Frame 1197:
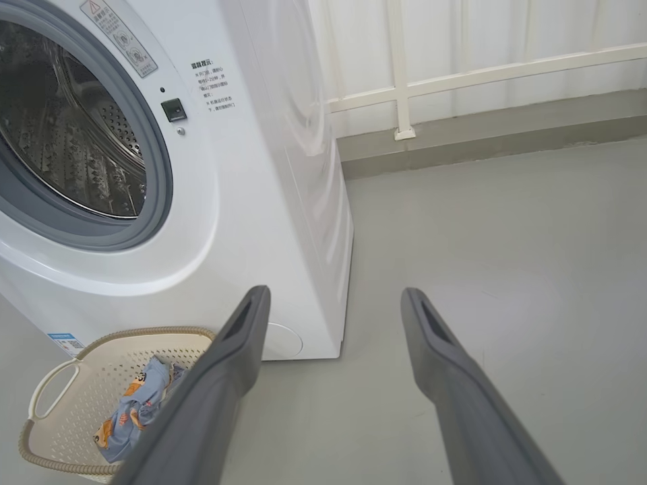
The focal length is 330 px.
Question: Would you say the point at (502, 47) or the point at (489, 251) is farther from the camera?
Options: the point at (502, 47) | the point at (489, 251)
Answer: the point at (502, 47)

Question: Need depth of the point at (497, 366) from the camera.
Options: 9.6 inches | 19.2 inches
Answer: 19.2 inches

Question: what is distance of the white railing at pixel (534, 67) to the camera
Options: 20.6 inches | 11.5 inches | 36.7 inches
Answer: 36.7 inches

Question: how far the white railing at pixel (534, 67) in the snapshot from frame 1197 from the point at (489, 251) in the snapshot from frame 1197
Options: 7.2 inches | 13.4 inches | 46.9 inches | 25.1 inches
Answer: 25.1 inches

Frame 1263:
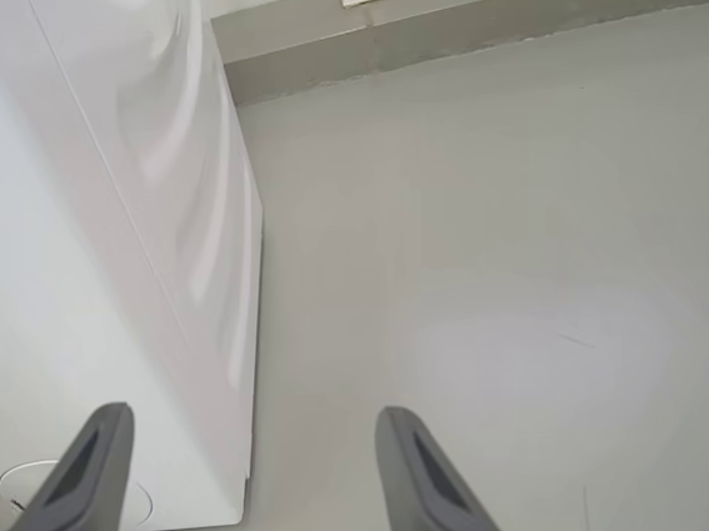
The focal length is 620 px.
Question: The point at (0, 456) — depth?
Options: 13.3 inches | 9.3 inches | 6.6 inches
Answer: 13.3 inches

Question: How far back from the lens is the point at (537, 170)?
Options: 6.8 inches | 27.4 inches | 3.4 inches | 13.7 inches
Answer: 27.4 inches

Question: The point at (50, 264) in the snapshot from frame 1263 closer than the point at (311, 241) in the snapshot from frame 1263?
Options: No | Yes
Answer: Yes

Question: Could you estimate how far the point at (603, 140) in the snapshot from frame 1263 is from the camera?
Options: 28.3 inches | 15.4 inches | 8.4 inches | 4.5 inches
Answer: 28.3 inches

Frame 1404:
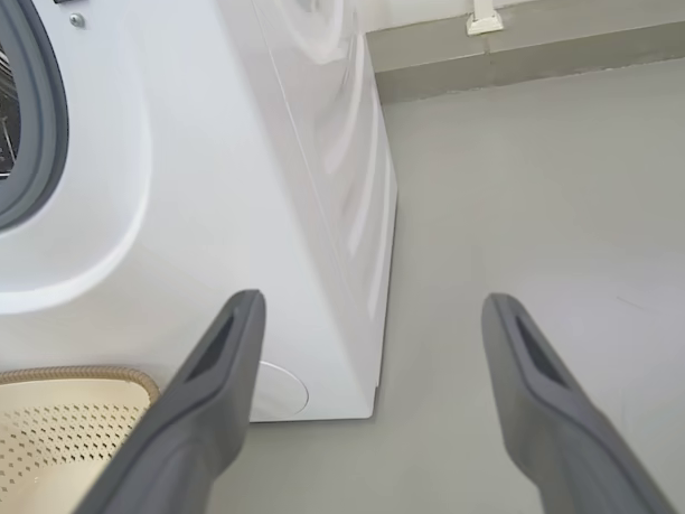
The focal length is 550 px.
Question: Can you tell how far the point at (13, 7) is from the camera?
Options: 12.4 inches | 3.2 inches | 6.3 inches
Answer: 12.4 inches

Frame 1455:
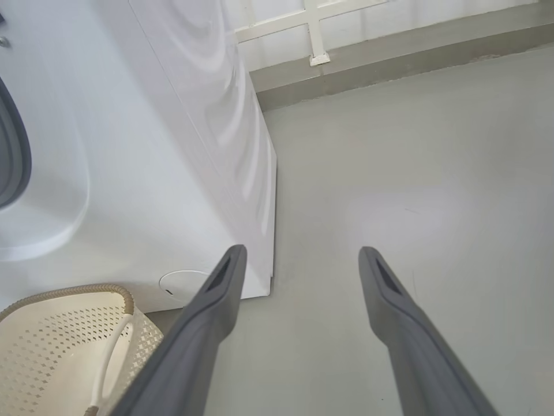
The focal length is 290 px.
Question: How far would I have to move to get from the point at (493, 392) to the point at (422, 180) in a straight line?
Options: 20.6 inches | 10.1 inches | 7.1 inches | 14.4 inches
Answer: 14.4 inches

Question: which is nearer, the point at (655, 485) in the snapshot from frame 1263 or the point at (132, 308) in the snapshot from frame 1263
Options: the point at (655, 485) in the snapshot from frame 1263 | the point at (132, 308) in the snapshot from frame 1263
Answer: the point at (132, 308) in the snapshot from frame 1263

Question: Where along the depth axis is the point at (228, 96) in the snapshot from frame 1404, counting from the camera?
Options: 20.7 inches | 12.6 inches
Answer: 12.6 inches

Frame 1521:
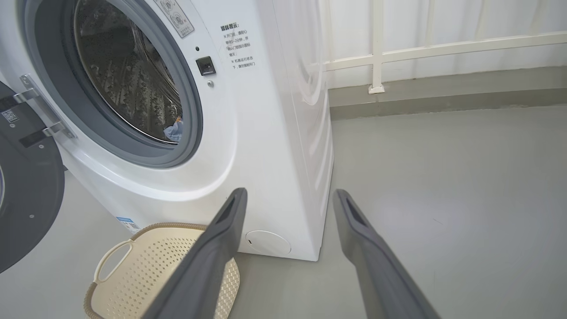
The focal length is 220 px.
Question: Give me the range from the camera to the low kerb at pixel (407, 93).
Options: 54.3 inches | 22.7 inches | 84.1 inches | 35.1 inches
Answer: 35.1 inches

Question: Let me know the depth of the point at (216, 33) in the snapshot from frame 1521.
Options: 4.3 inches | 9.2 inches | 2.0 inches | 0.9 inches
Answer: 9.2 inches

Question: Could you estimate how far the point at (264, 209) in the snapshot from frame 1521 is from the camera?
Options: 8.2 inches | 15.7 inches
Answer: 15.7 inches

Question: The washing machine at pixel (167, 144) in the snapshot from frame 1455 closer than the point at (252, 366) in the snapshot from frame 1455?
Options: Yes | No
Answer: Yes

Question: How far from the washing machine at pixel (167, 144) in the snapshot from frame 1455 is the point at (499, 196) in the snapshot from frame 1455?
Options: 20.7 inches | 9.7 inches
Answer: 20.7 inches

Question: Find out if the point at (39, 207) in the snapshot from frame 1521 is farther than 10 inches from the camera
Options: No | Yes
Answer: Yes

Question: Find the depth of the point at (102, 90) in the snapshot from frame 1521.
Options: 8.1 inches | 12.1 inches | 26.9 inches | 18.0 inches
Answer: 18.0 inches

